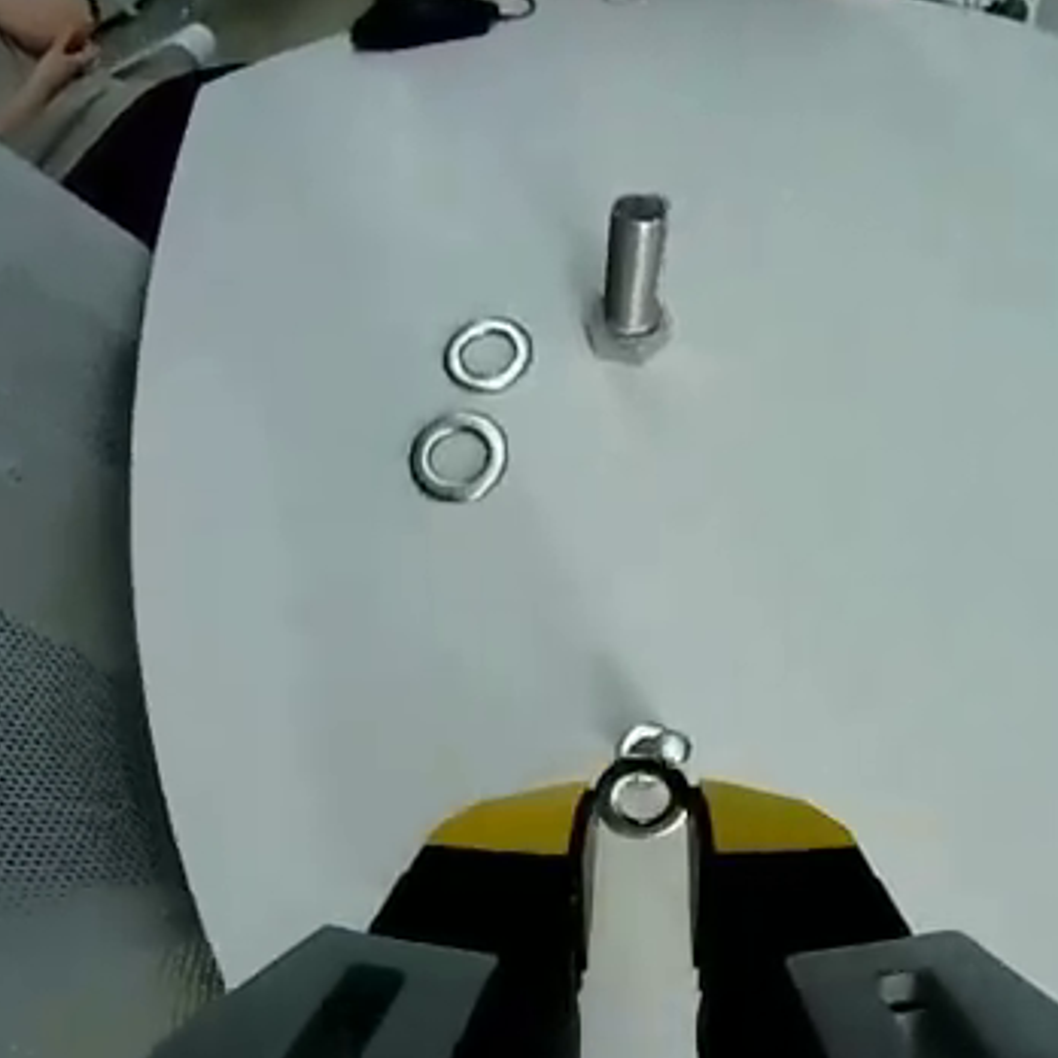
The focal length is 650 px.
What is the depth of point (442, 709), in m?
0.195
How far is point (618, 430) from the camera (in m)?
0.240
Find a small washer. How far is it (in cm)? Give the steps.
Position in the image: (475, 332)
Edges: (445, 355), (530, 355)
Span in the image = 530 - 445 = 85 px
True span ~ 3.5 cm
Distance = focal length * true span / span in the image = 650 * 3.5 / 85 = 26.8 cm
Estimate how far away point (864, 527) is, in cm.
22.8
